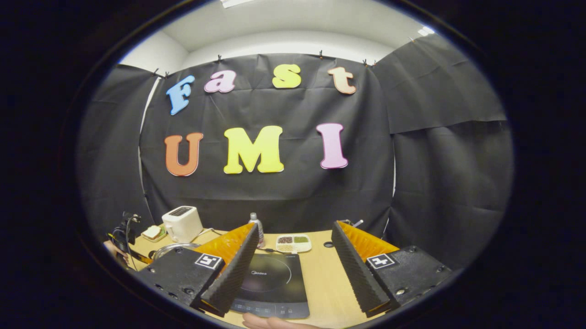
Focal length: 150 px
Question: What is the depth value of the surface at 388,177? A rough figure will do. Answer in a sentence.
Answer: In this image, the depth of the surface at 388,177 is roughly 0.80 metres.

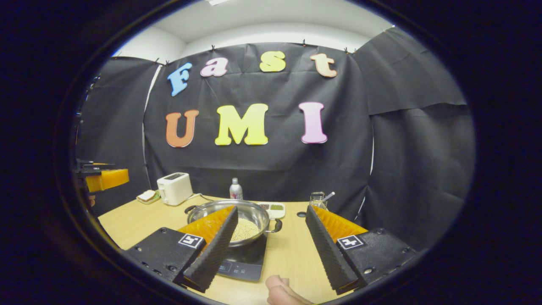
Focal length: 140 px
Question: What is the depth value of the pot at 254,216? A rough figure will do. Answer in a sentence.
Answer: In this image, the depth of the pot at 254,216 is roughly 0.45 metres.

